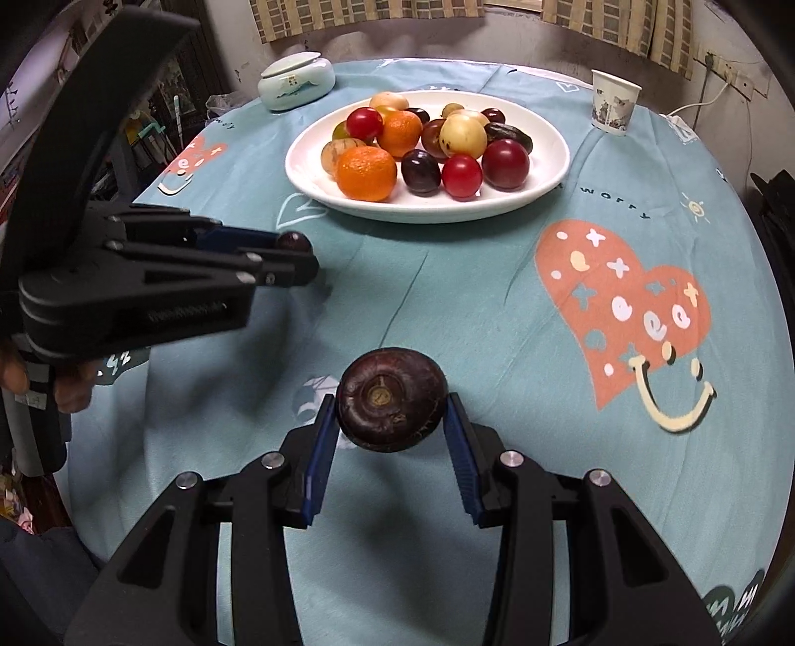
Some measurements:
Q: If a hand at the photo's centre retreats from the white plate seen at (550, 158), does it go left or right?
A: Left
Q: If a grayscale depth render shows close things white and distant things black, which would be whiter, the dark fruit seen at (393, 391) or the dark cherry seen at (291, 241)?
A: The dark fruit
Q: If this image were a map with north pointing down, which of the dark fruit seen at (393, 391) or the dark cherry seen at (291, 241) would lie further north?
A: The dark fruit
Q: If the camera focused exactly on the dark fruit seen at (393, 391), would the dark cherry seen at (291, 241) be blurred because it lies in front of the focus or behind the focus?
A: Behind the focus
